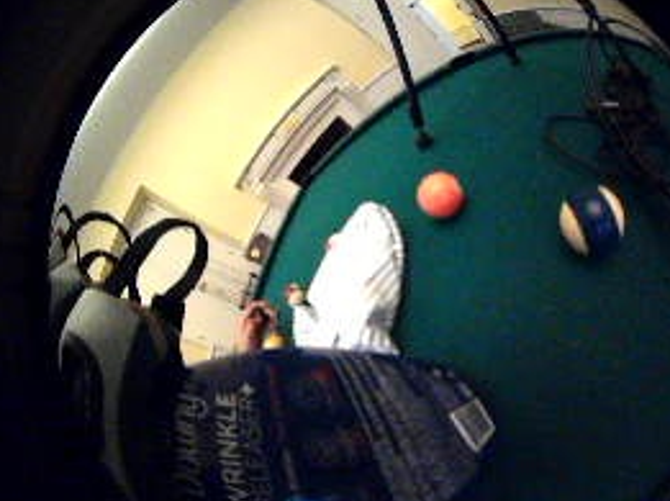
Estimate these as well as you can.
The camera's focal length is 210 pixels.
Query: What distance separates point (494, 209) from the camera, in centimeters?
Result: 19.1 cm
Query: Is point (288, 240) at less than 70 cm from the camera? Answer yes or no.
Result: no
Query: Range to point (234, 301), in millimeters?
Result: 2932 mm
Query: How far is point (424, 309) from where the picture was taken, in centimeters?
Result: 21.6 cm
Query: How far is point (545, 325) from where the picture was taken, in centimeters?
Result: 9.8 cm
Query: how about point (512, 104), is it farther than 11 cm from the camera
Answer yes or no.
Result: yes
